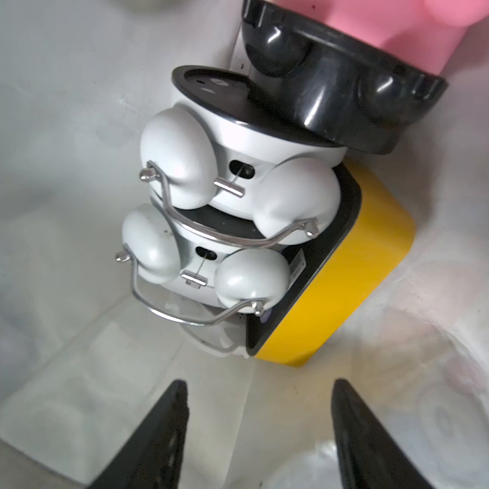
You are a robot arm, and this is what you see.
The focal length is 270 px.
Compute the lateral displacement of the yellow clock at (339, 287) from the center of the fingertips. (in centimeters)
4.5 cm right
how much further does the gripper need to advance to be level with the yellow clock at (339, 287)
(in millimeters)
Roughly 57 mm
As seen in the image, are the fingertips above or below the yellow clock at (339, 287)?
Below
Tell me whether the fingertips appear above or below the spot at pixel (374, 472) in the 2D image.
Above
